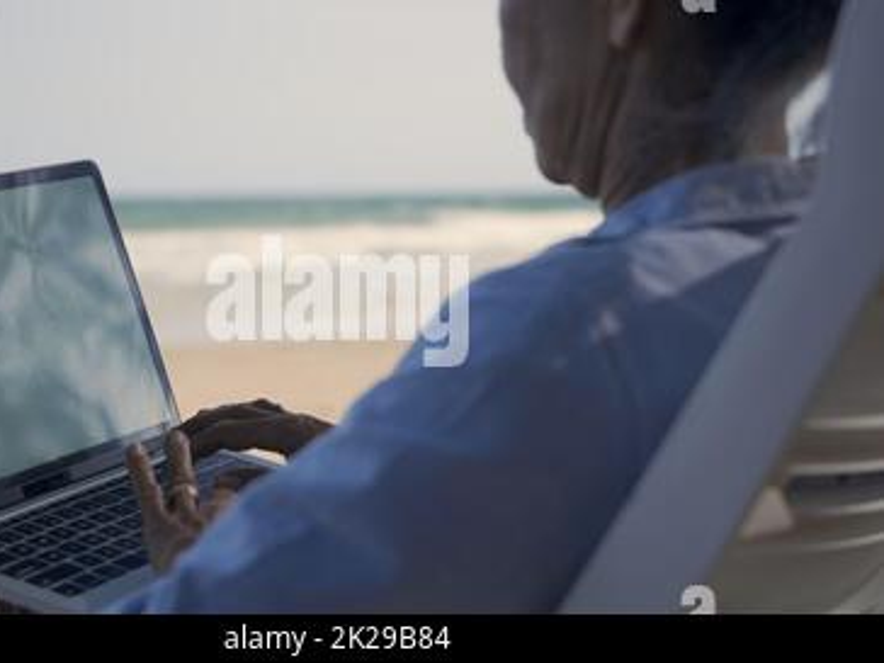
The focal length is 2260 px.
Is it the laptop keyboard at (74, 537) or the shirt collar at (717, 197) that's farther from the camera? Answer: The laptop keyboard.
